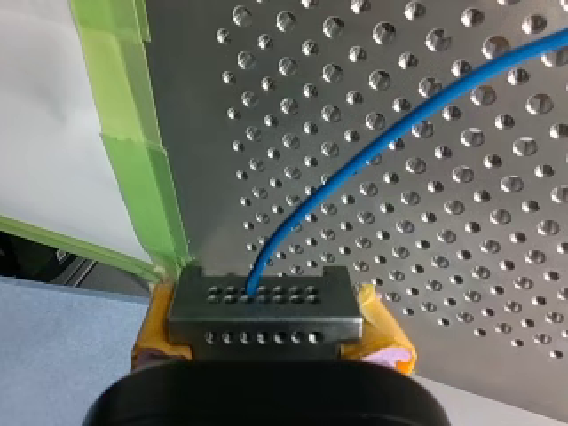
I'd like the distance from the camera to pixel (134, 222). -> 374 millimeters or so.
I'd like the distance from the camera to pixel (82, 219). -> 403 millimeters or so.
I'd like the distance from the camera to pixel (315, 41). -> 226 millimeters or so.
